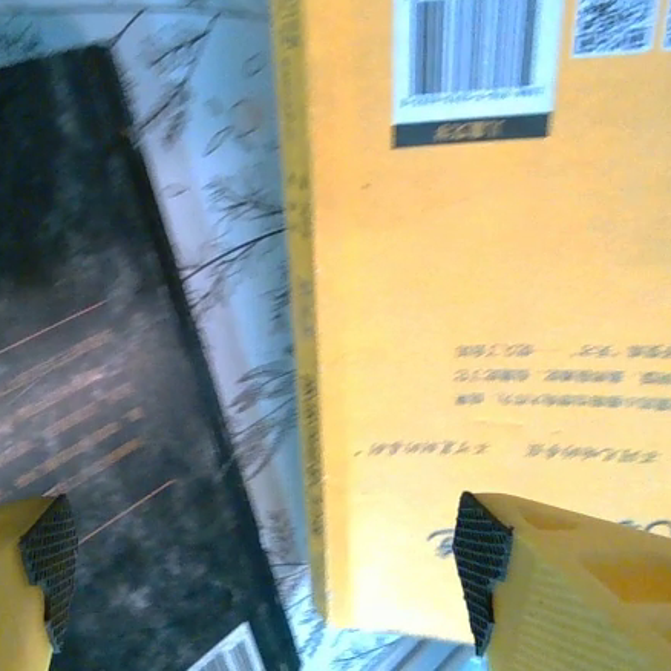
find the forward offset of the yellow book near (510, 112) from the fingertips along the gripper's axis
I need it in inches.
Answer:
2.4 in
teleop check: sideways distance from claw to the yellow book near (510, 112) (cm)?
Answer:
5.2 cm to the right
